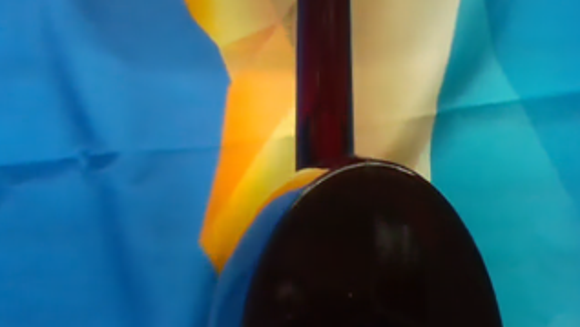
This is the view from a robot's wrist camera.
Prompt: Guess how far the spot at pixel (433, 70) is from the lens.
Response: The camera is 43 cm from the spot at pixel (433, 70).

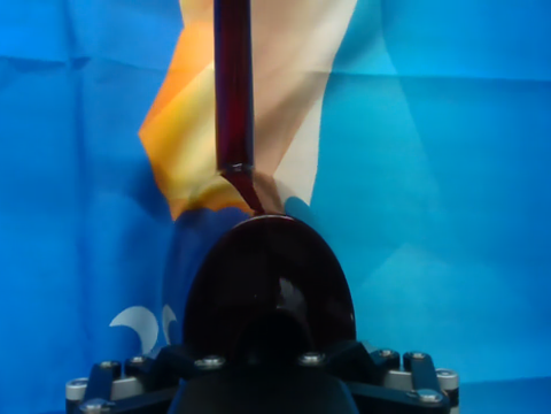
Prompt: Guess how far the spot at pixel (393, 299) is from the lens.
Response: The camera is 37 cm from the spot at pixel (393, 299).

